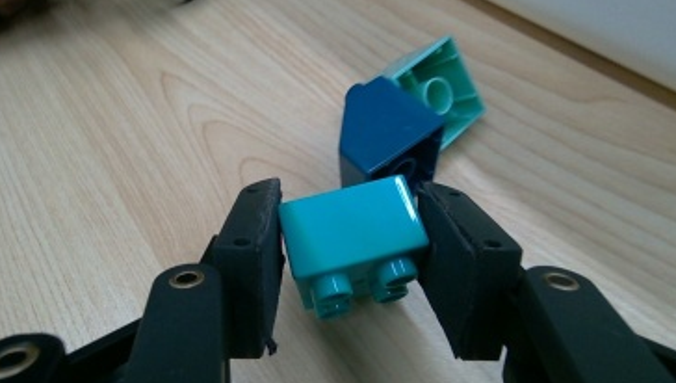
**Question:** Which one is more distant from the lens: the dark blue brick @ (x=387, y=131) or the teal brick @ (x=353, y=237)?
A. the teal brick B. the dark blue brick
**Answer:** B

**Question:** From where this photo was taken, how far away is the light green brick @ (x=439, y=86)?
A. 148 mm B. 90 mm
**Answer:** A

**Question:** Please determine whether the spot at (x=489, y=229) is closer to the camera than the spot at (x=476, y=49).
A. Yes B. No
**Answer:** A

